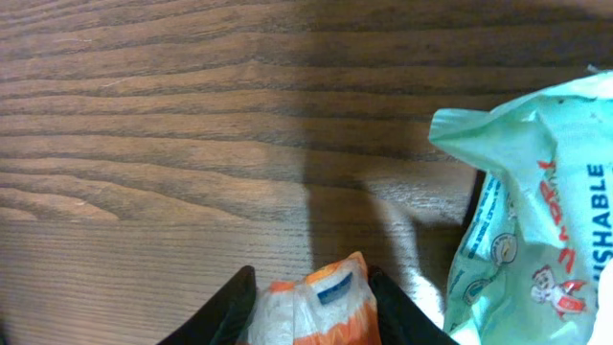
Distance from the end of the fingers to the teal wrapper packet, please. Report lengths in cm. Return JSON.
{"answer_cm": 7}
